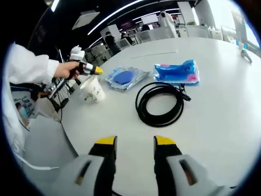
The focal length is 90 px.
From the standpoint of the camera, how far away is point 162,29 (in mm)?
1086

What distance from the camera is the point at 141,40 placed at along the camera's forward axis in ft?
7.41

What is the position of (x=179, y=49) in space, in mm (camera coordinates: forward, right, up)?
(383, 259, 282)

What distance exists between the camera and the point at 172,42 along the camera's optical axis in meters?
0.56

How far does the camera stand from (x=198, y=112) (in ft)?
0.44

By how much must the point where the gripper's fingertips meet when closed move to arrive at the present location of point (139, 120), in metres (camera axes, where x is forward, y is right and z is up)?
(0.053, -0.001, 0.009)

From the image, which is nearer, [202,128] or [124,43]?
[202,128]

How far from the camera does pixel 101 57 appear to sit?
13.597ft

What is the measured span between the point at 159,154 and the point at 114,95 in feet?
0.81

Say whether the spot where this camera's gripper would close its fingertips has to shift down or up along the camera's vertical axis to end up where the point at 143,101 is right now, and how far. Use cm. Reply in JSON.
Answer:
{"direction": "up", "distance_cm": 5.1}

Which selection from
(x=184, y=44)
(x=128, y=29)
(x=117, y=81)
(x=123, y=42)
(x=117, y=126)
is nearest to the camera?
(x=117, y=126)

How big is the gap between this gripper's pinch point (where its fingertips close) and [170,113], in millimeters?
67

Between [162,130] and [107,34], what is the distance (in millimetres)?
3901

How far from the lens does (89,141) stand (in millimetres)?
187

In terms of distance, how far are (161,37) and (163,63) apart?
1331 mm

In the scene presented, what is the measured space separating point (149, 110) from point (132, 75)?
17.7 centimetres

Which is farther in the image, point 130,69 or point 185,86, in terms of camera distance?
point 130,69

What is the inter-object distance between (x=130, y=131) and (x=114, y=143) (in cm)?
8.5

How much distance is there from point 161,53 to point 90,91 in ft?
1.36

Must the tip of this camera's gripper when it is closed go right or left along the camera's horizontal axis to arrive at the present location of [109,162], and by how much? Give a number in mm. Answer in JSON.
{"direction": "left", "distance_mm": 34}

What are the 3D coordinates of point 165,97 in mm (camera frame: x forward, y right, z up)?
(195, 75, 3)

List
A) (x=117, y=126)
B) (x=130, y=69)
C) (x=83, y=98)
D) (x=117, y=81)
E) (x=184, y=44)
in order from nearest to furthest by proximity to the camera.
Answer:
(x=117, y=126)
(x=117, y=81)
(x=130, y=69)
(x=83, y=98)
(x=184, y=44)

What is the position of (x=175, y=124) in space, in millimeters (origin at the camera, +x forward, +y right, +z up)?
(141, 77, -47)

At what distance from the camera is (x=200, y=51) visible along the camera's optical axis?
11.68 inches

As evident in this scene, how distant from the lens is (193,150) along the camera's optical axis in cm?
9.3

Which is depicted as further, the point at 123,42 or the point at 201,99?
the point at 123,42

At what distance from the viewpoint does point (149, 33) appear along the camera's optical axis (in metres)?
1.20
